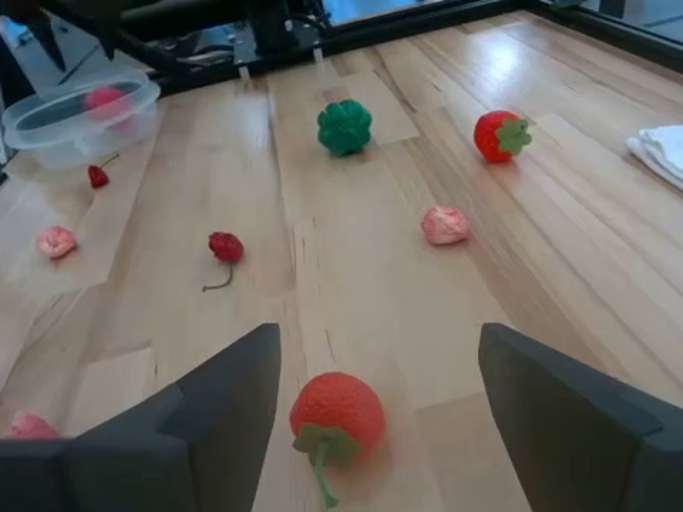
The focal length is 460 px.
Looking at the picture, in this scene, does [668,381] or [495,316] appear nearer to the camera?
[668,381]

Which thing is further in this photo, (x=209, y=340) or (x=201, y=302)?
(x=201, y=302)

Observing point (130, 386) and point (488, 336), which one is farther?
point (130, 386)

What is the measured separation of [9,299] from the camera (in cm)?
34.5

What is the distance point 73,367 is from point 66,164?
0.326 m

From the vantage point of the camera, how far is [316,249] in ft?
1.055

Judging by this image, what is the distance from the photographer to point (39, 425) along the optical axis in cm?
22.8

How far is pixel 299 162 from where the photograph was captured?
0.426 m

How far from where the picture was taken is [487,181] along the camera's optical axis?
347 millimetres

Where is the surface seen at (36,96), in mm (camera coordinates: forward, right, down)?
(581, -387, -203)

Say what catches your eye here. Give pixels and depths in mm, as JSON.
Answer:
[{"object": "red fruit", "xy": [336, 413], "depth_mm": 187}]

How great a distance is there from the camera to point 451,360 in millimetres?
232

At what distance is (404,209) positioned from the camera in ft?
1.113

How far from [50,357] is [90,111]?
0.335 meters

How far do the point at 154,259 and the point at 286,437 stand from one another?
0.639 ft

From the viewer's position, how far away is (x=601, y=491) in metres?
0.065

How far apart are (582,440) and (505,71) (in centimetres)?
51.1

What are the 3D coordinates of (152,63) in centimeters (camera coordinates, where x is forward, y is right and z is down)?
(64.0, -26.2, -26.8)
